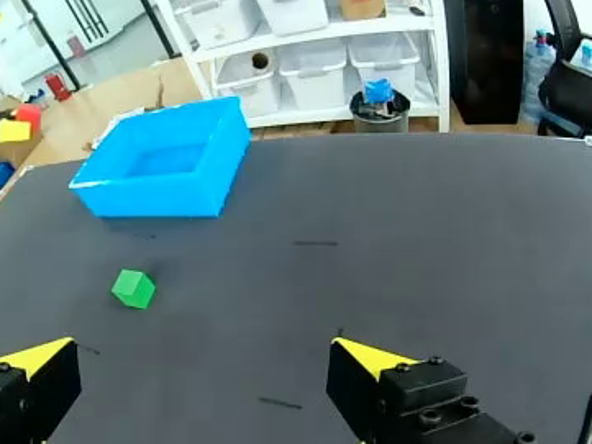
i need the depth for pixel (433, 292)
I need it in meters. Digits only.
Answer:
0.29
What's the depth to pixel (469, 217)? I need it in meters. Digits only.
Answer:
0.33
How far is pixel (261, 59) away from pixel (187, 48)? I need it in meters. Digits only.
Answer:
0.35
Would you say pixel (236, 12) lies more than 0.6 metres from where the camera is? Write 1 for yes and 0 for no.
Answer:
1
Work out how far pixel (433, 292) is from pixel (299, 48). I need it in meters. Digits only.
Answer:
1.50
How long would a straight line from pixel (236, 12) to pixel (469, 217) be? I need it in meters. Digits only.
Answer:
1.29
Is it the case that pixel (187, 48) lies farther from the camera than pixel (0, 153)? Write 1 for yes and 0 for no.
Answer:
0
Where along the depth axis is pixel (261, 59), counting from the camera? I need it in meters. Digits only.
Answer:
1.39
